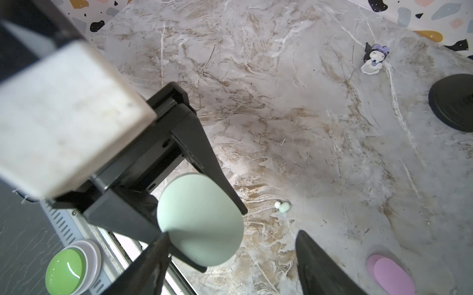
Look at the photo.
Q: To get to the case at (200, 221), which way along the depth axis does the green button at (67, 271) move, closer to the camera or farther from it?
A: closer
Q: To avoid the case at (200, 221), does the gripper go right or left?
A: right
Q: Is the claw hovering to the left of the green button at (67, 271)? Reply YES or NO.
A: NO
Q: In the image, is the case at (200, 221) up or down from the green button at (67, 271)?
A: up
